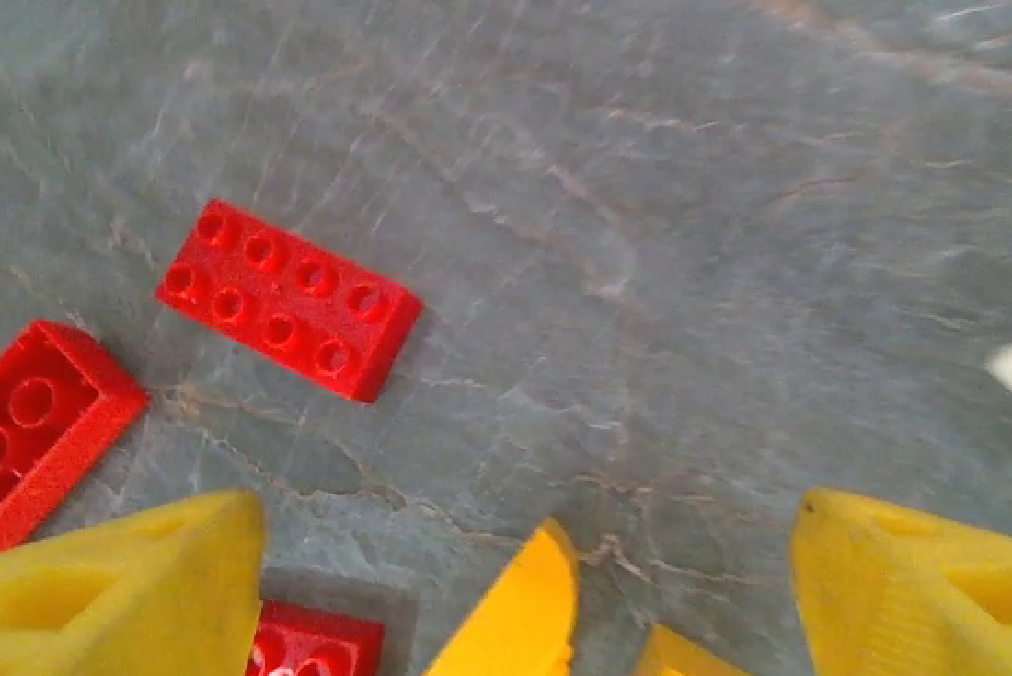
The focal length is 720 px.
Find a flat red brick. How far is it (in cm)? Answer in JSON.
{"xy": [289, 297], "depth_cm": 18.8}
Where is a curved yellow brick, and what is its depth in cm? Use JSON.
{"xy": [510, 629], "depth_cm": 15.0}
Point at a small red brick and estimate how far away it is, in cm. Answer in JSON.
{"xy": [308, 656], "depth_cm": 16.2}
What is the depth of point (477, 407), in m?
0.194
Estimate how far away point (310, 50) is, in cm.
23.0
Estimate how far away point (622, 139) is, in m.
0.211
